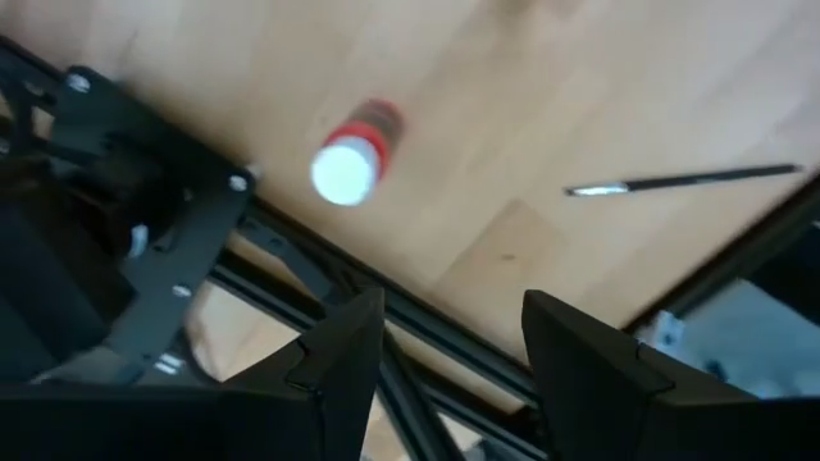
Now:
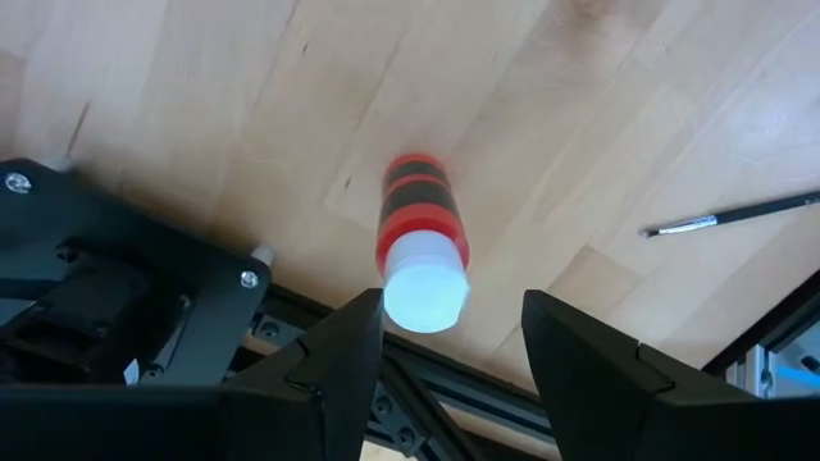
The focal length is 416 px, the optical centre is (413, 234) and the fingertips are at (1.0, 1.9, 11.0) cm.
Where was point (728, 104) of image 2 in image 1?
[634, 89]
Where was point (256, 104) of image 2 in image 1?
[257, 40]
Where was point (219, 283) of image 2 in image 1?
[214, 183]
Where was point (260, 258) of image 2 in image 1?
[251, 170]
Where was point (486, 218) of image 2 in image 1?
[430, 163]
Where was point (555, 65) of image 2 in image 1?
[493, 39]
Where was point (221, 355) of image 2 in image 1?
[210, 245]
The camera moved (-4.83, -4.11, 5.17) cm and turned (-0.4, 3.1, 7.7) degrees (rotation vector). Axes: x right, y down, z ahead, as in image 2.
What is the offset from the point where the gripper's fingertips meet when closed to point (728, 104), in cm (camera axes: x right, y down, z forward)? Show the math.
Same point in image 1: (634, 89)
Lens distortion: small
Corrected for the turn = (634, 89) rotated by (0.4, -3.1, -7.7) degrees = (586, 63)
Shift in x = 586 − 728 = -142 px
Pixels from centre = 586 − 413 = 173 px
Depth = (focal length × move right − pixels from centre × move ahead) / shift = (416 × (-4.83) − 173 × 5.17) / (-142) = (-2009.28 − 894.41) / (-142) = -2903.69 / (-142) = 20.4 cm
Right of the camera ≈ 15.6 cm
Down from the camera ≈ -6.5 cm
From the fingertips = (right, down, depth) − fingertips = (15.6, -6.5, 20.4) − (1.0, 1.9, 11.0) = (14.6, -8.4, 9.4) cm
Would closing now pinch that exact spot? no
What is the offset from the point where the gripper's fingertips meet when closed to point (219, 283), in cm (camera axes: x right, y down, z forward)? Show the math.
Same point in image 1: (214, 183)
Lens distortion: small
Corrected for the turn = (214, 183) rotated by (0.4, -3.1, -7.7) degrees = (180, 208)
Shift in y = 208 − 283 = -75 px
Pixels from centre = 208 − 234 = -26 px
Depth = (focal length × move down − pixels from centre × move ahead) / shift = (416 × (-4.11) − (-26) × 5.17) / (-75) = (-1709.76 − (-134.42)) / (-75) = -1575.34 / (-75) = 21.0 cm
Right of the camera = (x − centre x) × depth / focal length = (219 − 413) × 21.0 / 416 = -9.8 cm
Down from the camera = (y − centre y) × depth / focal length = (283 − 234) × 21.0 / 416 = 2.5 cm
From the fingertips = (right, down, depth) − fingertips = (-9.8, 2.5, 21.0) − (1.0, 1.9, 11.0) = (-10.8, 0.6, 10.0) cm
Would closing now pinch that exact spot? no
